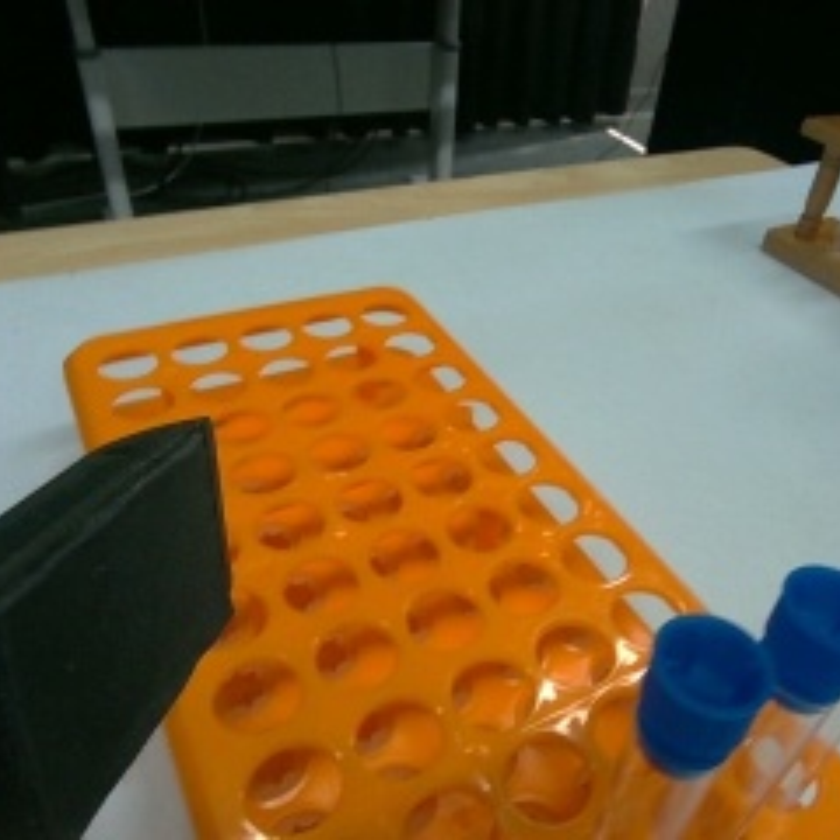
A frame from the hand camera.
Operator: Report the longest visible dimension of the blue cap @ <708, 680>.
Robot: 21 mm
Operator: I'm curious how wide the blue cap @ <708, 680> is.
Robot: 14 mm
